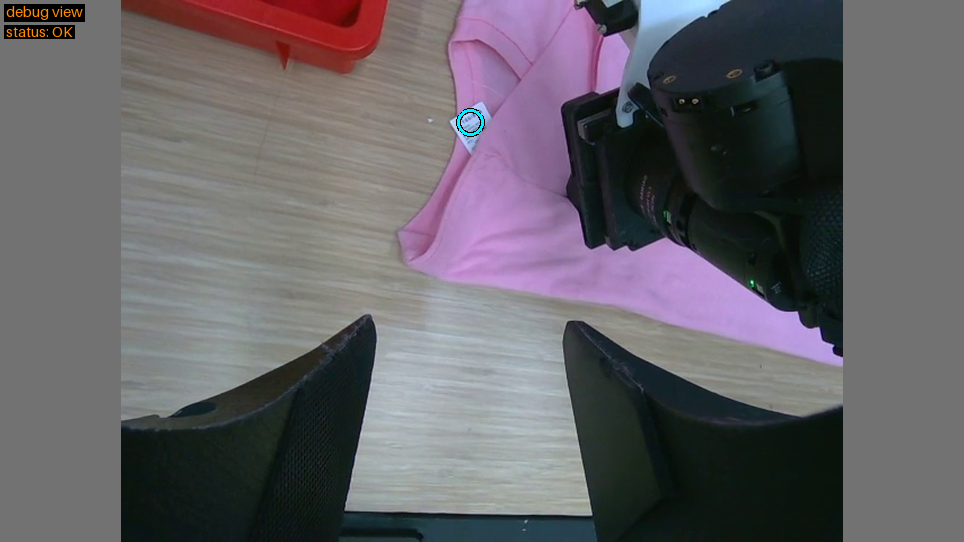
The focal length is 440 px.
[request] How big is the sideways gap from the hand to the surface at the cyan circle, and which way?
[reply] 0.5 cm left
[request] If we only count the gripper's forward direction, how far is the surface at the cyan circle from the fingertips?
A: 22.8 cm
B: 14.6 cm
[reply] A
